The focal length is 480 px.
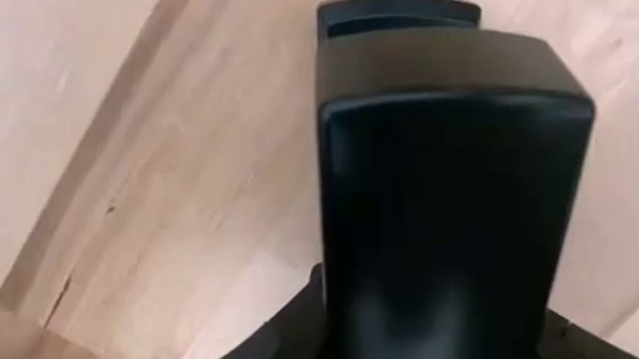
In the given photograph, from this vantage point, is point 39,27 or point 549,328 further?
point 39,27

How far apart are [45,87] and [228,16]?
0.04m

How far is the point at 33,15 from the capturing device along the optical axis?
109 mm

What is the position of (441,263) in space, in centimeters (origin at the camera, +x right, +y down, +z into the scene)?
(1.5, 1.1, 5.9)

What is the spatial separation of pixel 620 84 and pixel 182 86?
102 mm

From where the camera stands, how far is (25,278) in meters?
0.13

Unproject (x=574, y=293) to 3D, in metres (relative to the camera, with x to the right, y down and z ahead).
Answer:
(0.070, 0.031, 0.124)

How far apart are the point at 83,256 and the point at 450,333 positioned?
9.8 cm

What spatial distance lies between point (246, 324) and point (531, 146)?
9.7 cm

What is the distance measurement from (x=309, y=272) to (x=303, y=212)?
0.66 inches

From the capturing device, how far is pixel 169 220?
12.1 centimetres

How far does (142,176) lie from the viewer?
118 mm

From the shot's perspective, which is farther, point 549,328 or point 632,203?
point 632,203

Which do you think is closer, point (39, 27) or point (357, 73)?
point (357, 73)

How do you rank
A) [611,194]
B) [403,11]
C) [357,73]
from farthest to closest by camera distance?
[611,194] > [403,11] > [357,73]

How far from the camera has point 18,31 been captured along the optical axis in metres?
0.11

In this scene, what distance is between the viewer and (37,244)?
0.12 metres

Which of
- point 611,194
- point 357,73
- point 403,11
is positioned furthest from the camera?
point 611,194

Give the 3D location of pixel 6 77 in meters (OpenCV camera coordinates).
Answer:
(-0.068, -0.022, 0.112)

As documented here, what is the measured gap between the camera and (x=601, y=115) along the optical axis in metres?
0.11

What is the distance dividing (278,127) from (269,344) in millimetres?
58

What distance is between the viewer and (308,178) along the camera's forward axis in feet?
0.38

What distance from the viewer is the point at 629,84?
0.11 meters
